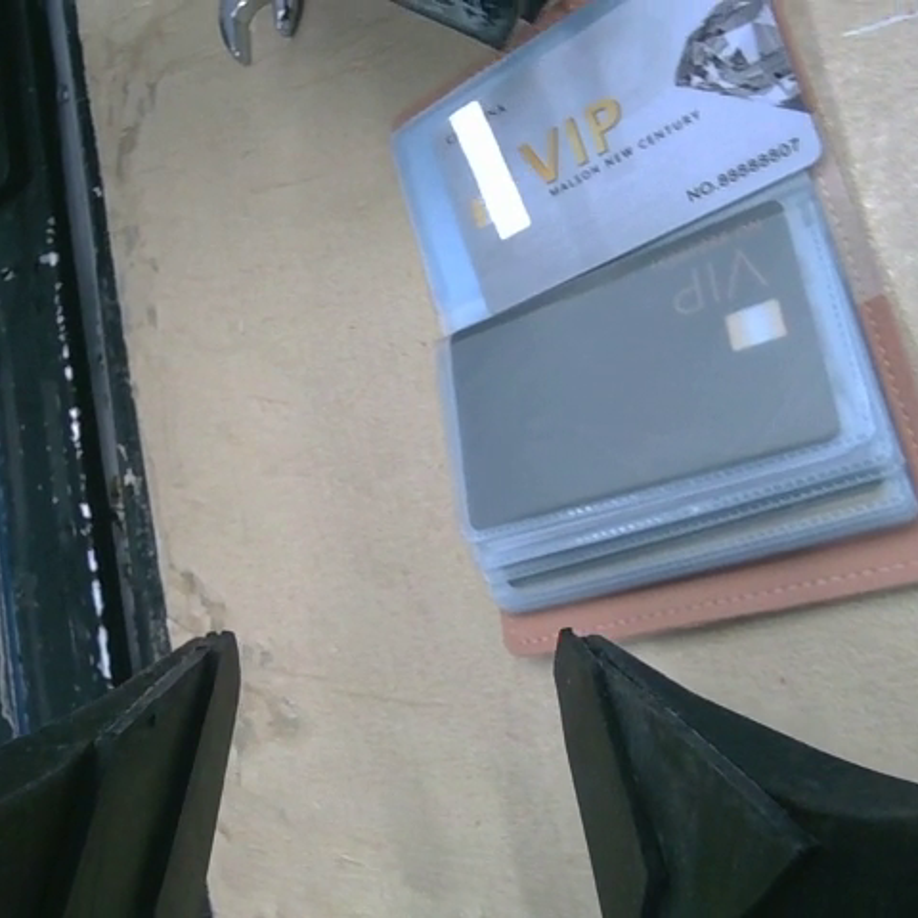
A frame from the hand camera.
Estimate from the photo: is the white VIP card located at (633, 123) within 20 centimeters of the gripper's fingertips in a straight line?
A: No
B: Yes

B

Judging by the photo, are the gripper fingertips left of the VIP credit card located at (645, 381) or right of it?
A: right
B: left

B

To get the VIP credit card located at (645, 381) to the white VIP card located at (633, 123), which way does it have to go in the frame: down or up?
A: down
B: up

B

